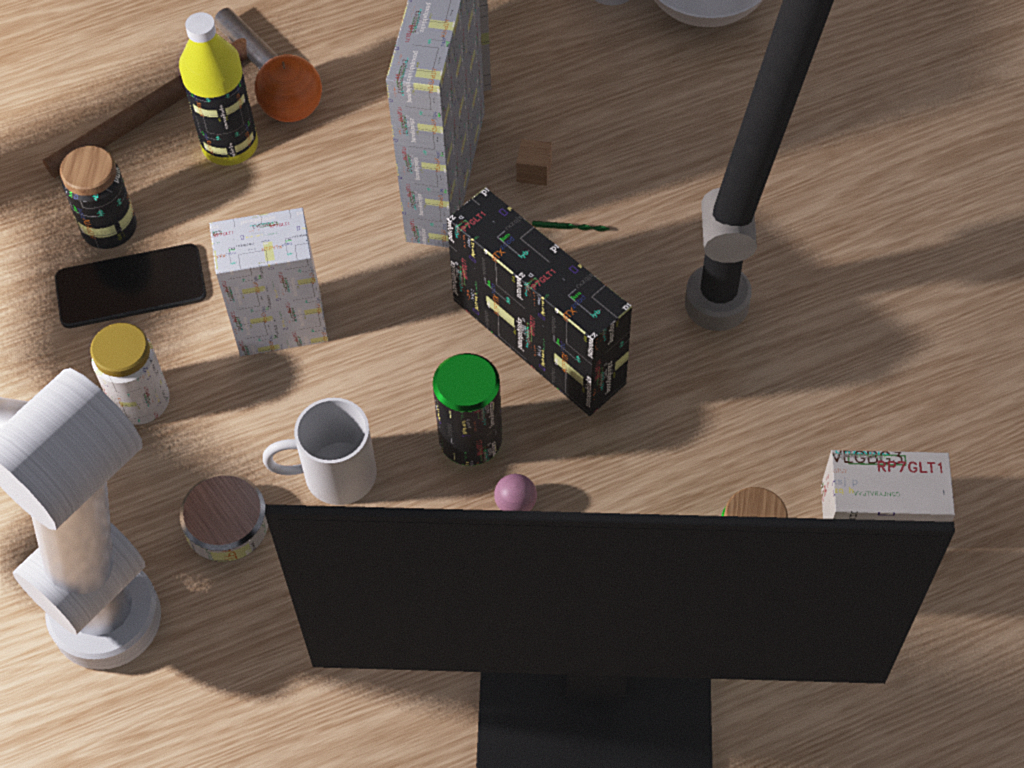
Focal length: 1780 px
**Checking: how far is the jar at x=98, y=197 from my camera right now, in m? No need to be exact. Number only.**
1.9

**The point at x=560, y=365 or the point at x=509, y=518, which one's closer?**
point at x=509, y=518

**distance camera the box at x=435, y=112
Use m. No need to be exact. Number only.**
1.8

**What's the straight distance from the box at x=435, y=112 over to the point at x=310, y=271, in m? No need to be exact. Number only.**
0.2

